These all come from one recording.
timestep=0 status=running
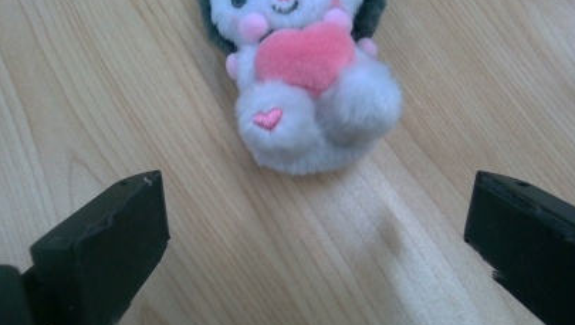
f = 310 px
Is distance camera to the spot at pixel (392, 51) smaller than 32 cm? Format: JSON {"value": true}
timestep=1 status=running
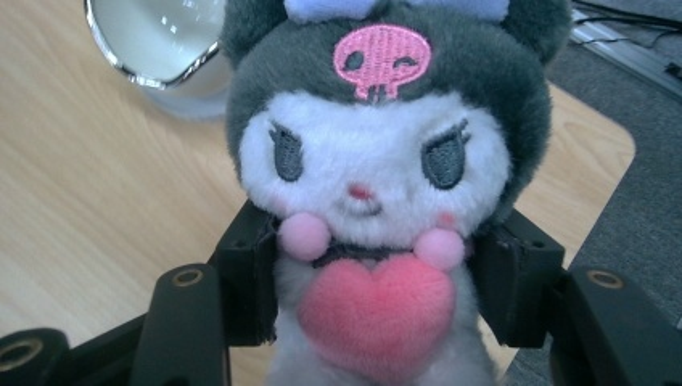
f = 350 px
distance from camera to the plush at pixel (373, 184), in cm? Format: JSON {"value_cm": 6.6}
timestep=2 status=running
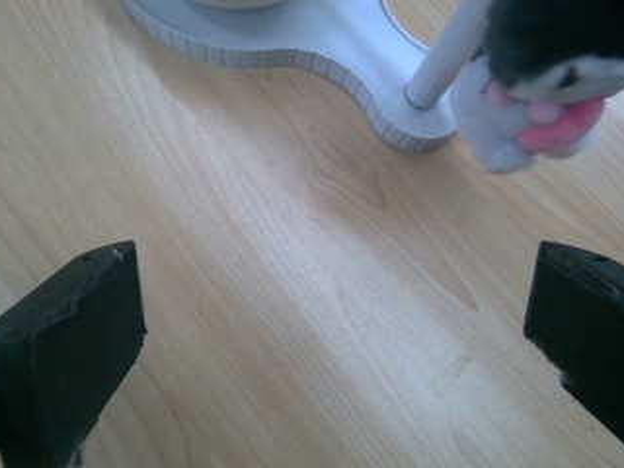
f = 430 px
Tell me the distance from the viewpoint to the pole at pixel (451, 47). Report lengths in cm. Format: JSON {"value_cm": 20.2}
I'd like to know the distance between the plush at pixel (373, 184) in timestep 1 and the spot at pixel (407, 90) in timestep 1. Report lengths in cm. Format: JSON {"value_cm": 1.8}
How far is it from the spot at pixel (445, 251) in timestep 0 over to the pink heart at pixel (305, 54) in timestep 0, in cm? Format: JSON {"value_cm": 9.6}
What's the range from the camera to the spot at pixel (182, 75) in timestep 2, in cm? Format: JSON {"value_cm": 23.5}
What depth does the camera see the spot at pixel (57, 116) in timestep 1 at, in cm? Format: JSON {"value_cm": 34.4}
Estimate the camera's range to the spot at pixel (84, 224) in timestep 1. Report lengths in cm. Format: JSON {"value_cm": 32.1}
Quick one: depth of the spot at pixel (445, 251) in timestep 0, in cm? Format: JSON {"value_cm": 12.5}
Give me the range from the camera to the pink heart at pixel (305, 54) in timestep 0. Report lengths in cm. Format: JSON {"value_cm": 9.1}
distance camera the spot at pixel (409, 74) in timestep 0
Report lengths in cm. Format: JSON {"value_cm": 14.8}
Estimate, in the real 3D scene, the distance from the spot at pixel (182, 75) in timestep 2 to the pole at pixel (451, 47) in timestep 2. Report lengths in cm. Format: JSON {"value_cm": 14.3}
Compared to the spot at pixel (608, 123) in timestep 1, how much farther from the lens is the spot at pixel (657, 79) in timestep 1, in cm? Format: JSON {"value_cm": 67.9}
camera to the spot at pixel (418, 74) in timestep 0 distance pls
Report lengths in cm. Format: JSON {"value_cm": 14.8}
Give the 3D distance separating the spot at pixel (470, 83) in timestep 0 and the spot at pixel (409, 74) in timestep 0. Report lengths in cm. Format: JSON {"value_cm": 2.9}
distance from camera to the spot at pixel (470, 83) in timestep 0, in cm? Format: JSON {"value_cm": 14.7}
